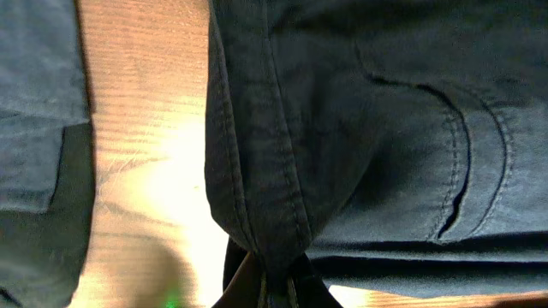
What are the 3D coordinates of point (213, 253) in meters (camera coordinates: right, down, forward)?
(-0.063, 0.100, 0.280)

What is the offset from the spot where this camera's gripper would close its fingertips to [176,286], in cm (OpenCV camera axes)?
(-10.1, 10.2, 18.9)

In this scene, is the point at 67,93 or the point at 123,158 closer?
the point at 67,93

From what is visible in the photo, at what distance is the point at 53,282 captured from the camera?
24.5cm

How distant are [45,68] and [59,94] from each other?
0.019 m

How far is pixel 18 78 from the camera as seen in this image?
186mm

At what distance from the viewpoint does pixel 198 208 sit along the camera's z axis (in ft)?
0.860

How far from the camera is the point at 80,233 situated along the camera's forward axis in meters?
0.243

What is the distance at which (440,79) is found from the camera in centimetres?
20.5

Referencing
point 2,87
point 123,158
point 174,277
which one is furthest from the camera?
point 174,277

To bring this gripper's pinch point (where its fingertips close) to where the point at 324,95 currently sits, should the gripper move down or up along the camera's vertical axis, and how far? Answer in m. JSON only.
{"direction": "up", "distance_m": 0.077}

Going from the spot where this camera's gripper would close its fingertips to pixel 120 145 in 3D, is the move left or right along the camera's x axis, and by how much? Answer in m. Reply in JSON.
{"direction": "left", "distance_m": 0.131}

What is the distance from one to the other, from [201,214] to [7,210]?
5.74 inches

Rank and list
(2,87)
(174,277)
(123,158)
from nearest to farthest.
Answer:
(2,87) < (123,158) < (174,277)

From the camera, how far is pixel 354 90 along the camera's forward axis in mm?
206

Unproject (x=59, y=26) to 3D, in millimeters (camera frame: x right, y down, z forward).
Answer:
(-149, -88, 189)

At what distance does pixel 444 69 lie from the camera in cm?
20.4

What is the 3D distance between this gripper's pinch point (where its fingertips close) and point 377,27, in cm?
18.0

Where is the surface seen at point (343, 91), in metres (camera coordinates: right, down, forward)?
(0.050, -0.047, 0.205)

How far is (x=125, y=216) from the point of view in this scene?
0.253 m

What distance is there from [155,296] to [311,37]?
288 millimetres

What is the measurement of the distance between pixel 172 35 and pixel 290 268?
20.7 cm

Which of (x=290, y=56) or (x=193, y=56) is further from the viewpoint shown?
(x=193, y=56)

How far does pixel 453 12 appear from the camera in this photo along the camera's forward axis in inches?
7.96

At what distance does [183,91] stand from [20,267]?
199mm

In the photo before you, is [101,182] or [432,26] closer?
[432,26]
